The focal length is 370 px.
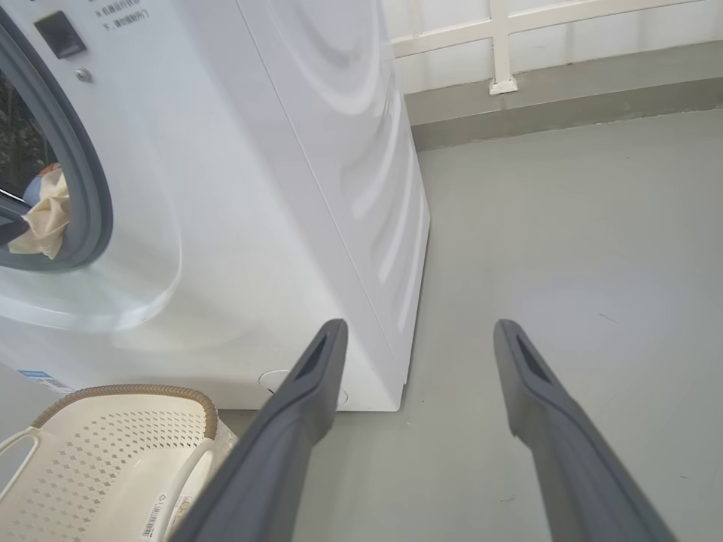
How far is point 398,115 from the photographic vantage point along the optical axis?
562mm

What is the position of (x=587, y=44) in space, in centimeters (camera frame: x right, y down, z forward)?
(59.6, -60.6, 89.2)

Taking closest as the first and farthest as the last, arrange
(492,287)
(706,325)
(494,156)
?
(706,325)
(492,287)
(494,156)

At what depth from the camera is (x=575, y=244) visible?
57.8 cm

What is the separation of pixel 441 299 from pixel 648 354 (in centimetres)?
29.1

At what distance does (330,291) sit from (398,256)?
203 millimetres

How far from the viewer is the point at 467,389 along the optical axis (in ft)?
1.526

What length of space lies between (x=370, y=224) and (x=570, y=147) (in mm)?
642

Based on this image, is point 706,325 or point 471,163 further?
point 471,163

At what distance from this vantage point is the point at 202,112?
0.732 feet

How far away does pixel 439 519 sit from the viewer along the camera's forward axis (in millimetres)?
373

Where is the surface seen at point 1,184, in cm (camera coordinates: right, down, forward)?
(-41.2, -9.9, 45.3)

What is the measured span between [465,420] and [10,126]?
710 mm

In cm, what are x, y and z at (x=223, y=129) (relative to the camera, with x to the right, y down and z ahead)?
(-8.1, -8.4, 22.8)

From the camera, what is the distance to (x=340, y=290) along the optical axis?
1.083ft

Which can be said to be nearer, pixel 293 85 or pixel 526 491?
pixel 293 85

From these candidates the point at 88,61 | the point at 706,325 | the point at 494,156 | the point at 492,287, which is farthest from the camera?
the point at 494,156

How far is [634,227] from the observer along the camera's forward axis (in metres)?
0.560

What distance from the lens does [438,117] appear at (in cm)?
90.9

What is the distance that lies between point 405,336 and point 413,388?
7.0 cm

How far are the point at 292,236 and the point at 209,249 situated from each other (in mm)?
76

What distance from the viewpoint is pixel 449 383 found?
1.577 feet

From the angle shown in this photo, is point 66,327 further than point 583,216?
No
